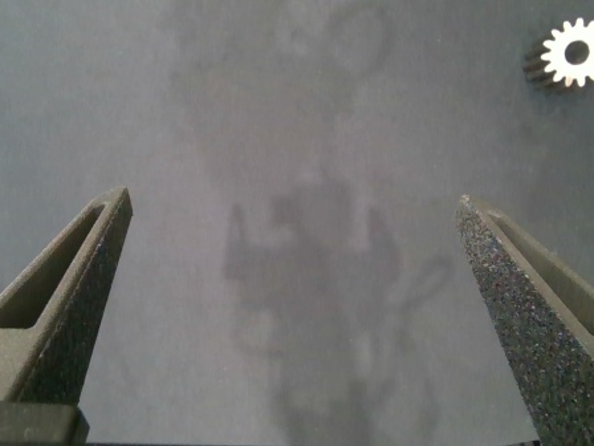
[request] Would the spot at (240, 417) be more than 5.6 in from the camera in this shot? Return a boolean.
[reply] true
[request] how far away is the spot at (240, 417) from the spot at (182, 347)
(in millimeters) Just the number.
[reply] 76
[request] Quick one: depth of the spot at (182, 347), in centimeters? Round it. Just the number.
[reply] 35
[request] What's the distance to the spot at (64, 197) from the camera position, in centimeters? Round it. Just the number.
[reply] 33
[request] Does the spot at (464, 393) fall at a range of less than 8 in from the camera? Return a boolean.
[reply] false
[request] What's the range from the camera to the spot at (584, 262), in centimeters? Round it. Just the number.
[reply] 33
